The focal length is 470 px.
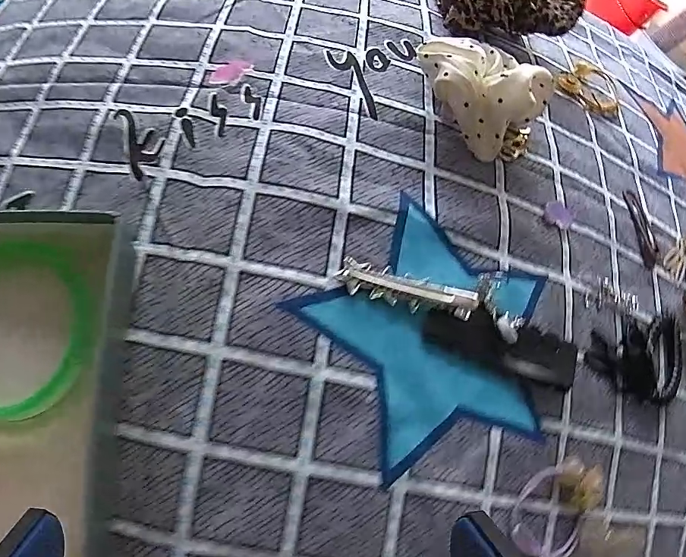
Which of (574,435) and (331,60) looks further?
(331,60)

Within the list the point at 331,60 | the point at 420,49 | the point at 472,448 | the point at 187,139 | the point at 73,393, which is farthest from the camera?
the point at 331,60

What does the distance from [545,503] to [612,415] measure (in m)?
0.066

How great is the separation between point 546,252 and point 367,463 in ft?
0.499

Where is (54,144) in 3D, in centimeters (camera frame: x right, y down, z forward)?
(-14.3, -7.8, 20.4)

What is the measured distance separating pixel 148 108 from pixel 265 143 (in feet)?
0.217

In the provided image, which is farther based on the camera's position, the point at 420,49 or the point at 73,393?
the point at 420,49

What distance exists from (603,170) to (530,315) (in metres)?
0.144

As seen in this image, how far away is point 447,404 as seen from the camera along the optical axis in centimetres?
20.1

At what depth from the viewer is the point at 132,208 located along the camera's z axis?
0.200m

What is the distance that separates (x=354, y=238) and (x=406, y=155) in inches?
2.43

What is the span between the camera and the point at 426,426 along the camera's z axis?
0.639ft

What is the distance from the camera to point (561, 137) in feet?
0.941

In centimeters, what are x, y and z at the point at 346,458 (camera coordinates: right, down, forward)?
(0.3, 7.3, 18.1)

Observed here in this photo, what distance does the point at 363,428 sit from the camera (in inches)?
7.37

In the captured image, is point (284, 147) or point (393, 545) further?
point (284, 147)

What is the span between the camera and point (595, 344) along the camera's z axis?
0.767 feet

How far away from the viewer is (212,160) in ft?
0.718

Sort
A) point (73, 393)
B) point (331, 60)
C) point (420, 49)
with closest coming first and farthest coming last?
point (73, 393) < point (420, 49) < point (331, 60)

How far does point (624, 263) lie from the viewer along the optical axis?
0.263 metres

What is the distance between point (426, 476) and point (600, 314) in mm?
143

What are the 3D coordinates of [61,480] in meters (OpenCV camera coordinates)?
(-0.111, 0.077, 0.148)

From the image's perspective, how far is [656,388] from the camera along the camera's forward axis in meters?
0.222
